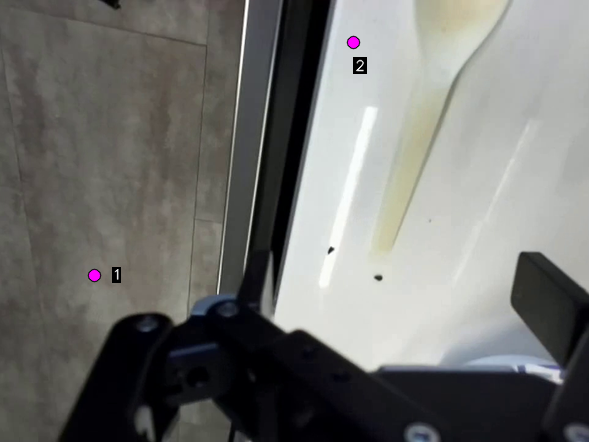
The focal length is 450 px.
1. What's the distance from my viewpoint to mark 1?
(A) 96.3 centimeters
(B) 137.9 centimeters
(B) 137.9 centimeters
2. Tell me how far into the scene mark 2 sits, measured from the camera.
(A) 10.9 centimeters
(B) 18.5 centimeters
(B) 18.5 centimeters
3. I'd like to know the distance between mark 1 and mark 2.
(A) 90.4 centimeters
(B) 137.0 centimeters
(B) 137.0 centimeters
